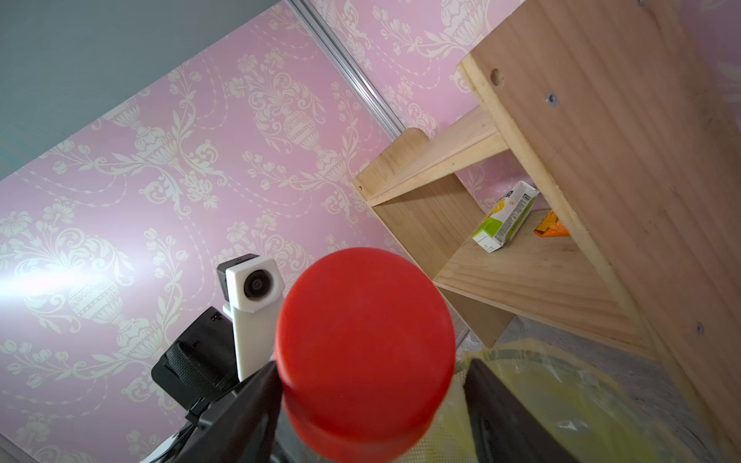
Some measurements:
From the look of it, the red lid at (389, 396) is 8 centimetres from the camera.
